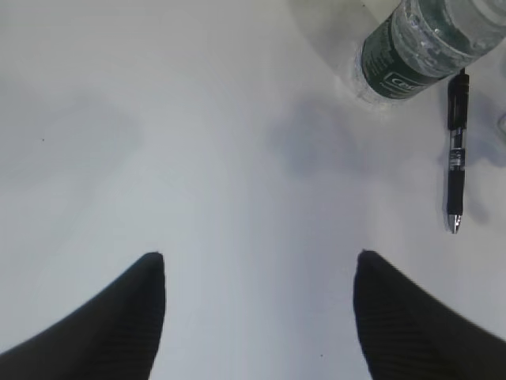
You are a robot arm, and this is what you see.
[request] To group a napkin with the bottle near (429, 39), which side of the photo, right or left, should it be placed on?
(A) left
(B) right
[reply] (B) right
[request] To drag the pen near (459, 85) toward the middle of the image, which side of it do you hold, left or right?
(A) right
(B) left
[reply] (B) left
[request] Moving straight at a fixed speed, which of the bottle near (429, 39) or the pen near (459, 85) would take the camera more seconds to touch?
(A) the pen
(B) the bottle
[reply] (A) the pen
[request] Say someone nudges the bottle near (429, 39) straight toward the middle of the picture. Would it slide right or left?
(A) left
(B) right
[reply] (A) left
[request] If the image gets a direction arrow showing which way the gripper must move to reach the pen near (459, 85), does it point left or right?
(A) right
(B) left
[reply] (A) right
